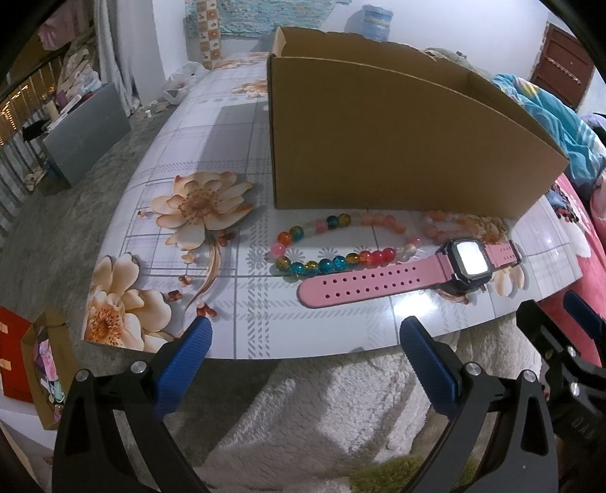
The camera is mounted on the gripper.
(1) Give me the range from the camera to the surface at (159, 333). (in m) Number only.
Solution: 0.121
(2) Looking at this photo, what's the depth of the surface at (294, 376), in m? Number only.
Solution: 0.153
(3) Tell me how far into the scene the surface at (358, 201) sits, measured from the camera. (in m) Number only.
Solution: 0.169
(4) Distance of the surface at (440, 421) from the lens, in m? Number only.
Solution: 0.128
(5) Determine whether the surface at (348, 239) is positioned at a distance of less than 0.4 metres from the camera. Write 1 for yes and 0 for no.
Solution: 1
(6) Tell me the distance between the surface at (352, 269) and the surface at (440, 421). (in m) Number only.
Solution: 0.150
